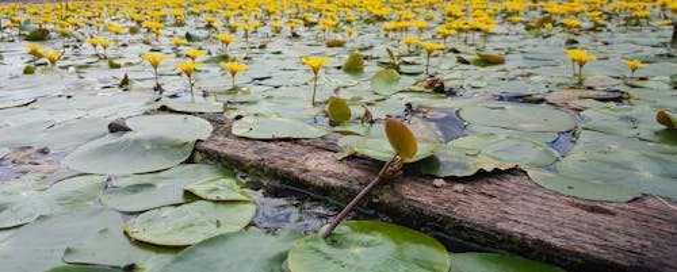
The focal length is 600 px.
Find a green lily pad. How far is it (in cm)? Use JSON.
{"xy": [486, 156], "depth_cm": 39.1}
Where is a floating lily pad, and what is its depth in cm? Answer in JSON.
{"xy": [129, 153], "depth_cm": 40.9}
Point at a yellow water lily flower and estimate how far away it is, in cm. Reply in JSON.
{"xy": [316, 71], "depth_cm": 53.7}
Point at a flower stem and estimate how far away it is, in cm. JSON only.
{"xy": [364, 192], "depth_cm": 30.6}
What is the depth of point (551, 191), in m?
0.333
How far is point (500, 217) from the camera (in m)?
0.314
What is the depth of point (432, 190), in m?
0.339
